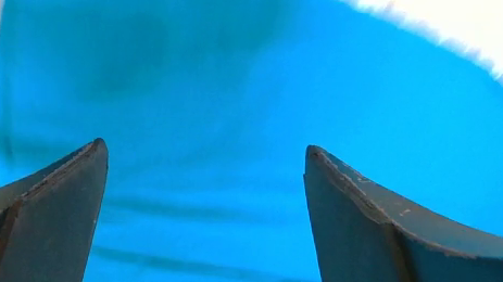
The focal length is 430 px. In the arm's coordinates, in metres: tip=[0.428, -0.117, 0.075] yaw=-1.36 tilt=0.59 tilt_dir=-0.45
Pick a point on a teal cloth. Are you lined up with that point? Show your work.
Teal cloth: pixel (149, 40)
Going straight down, the gripper lands at: (158, 86)
Offset right in the image ≈ -0.003 m
Offset up in the image ≈ 0.024 m
Image right, in the arm's axes = (cos(yaw), sin(yaw)) = (cos(-1.36), sin(-1.36)) = (0.209, -0.978)
Image up, in the arm's axes = (-sin(yaw), cos(yaw)) = (0.978, 0.209)
Move = offset right × image right + offset up × image up = -0.003 × (0.209, -0.978) + 0.024 × (0.978, 0.209) = (0.023, 0.008) m
Goal = tip + move = (0.428, -0.117) + (0.023, 0.008) = (0.451, -0.109) m
Distance to move = √(0.023² + 0.008²) = 0.024 m
Lined up (within 0.02 m)? 0.024 ≥ 0.02, so no
